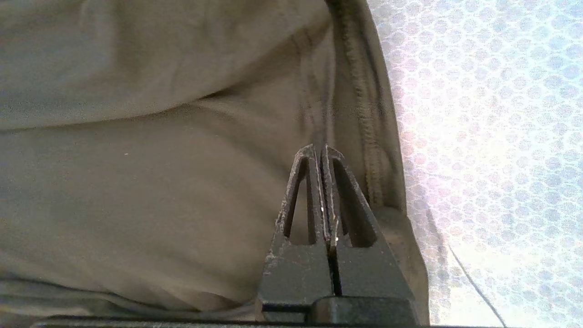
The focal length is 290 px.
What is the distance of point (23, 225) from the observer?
0.197 metres

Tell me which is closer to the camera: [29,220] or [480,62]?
[480,62]

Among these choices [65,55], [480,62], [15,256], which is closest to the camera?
[480,62]

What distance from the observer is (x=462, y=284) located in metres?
0.163

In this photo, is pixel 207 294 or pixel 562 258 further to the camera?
pixel 207 294

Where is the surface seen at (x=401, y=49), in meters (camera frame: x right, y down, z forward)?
(0.052, -0.055, 0.140)

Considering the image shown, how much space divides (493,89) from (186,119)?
155 millimetres

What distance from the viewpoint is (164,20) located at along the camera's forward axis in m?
0.151

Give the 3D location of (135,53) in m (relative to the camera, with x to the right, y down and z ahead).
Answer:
(-0.084, -0.060, 0.157)

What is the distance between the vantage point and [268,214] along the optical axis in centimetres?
16.7

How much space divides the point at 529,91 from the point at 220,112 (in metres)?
0.149

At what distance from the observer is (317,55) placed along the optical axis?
0.142 meters

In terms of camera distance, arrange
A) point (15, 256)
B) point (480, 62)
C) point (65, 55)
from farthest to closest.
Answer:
point (15, 256) → point (65, 55) → point (480, 62)

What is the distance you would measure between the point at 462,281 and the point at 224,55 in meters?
0.177

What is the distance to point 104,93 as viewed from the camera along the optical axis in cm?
16.4

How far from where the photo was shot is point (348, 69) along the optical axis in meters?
0.140

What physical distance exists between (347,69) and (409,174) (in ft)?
0.206

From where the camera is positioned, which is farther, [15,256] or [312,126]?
[15,256]

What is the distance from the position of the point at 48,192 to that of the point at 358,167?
0.649ft

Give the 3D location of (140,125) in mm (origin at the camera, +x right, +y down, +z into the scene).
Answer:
(-88, -23, 169)

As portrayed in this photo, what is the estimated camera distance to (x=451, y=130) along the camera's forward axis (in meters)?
0.145

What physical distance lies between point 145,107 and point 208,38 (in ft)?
0.174

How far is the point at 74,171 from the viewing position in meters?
0.185
